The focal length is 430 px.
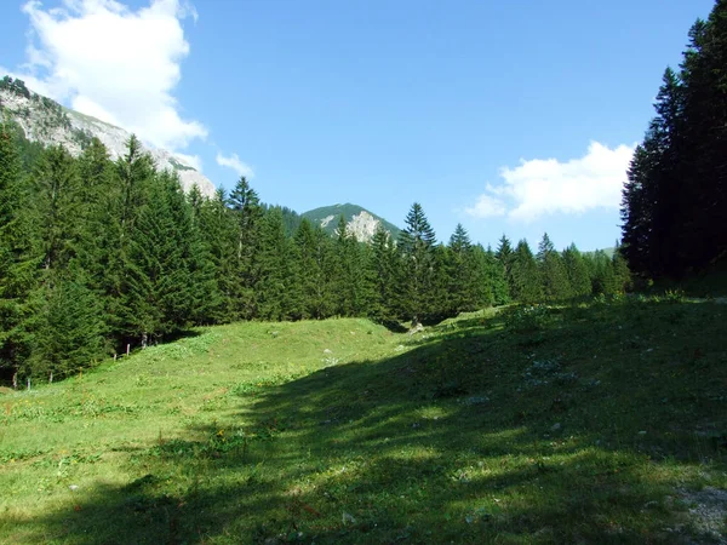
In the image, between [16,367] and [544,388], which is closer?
[544,388]

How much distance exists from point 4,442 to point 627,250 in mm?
52955

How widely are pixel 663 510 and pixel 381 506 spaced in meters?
4.02

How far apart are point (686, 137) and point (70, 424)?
4890cm

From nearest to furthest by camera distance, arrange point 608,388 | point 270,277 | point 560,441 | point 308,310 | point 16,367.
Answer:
point 560,441 < point 608,388 < point 16,367 < point 270,277 < point 308,310

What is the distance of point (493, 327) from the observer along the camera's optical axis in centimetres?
2342

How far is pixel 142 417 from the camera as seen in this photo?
62.0ft

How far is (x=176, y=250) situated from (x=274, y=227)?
32.6m

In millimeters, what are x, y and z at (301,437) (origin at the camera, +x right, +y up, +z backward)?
(-1972, -5226, -13719)

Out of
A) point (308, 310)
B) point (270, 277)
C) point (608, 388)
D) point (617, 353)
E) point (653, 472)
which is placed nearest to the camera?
point (653, 472)

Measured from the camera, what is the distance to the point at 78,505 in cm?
938

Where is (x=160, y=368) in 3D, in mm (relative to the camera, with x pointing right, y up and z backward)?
(-15907, -7550, -34031)

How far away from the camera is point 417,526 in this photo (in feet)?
20.5

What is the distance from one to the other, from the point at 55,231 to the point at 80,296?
15262 millimetres

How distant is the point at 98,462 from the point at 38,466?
152cm

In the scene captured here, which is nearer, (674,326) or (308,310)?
(674,326)

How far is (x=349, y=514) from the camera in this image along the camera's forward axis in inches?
282

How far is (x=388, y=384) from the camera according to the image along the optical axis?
18.0m

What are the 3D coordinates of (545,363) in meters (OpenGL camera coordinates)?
(6.29, -3.15, -14.97)

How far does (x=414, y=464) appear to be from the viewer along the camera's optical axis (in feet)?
30.1

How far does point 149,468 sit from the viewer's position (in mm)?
11695

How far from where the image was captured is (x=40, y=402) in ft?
76.3
